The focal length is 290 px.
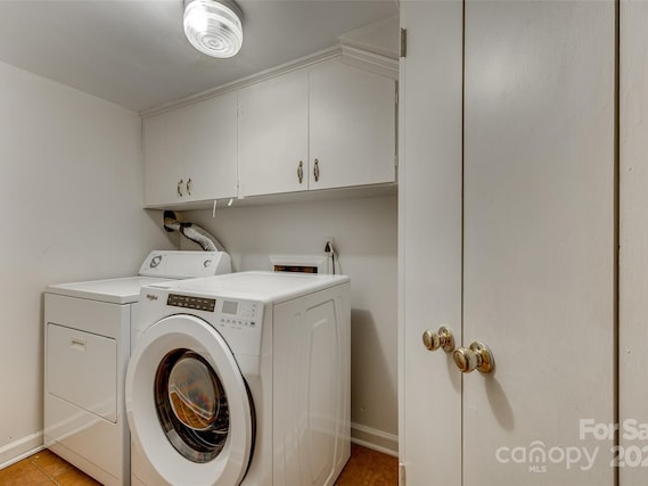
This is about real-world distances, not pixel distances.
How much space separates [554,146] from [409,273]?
0.43 metres

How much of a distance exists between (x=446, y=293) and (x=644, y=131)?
44 cm

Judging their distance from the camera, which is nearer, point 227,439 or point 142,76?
point 227,439

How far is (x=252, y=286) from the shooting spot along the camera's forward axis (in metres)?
1.30

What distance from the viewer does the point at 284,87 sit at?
5.27 ft

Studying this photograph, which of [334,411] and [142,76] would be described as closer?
[334,411]

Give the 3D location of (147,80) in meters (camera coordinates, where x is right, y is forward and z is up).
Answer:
(-1.06, 1.76, 0.98)

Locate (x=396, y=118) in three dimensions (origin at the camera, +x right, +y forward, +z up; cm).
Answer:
(34, 130, 57)

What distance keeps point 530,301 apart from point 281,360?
0.82 metres

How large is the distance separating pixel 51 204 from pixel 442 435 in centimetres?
233

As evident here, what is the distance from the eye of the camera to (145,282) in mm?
1833

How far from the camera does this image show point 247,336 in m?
0.98

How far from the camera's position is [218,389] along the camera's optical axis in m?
1.14

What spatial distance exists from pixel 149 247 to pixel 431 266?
2.28 metres

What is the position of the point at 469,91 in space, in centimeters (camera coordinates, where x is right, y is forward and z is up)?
(33, 64, 34)

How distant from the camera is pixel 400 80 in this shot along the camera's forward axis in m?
0.83

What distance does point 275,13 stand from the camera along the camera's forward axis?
4.03 ft

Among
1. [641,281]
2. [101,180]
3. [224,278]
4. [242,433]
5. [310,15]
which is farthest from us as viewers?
[101,180]

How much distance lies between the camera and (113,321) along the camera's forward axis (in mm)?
1361

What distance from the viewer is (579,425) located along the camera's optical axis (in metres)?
0.45

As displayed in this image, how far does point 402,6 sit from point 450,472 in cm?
128

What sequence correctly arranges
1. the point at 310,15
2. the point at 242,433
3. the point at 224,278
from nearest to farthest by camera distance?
the point at 242,433
the point at 310,15
the point at 224,278

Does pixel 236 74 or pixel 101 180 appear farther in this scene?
pixel 101 180
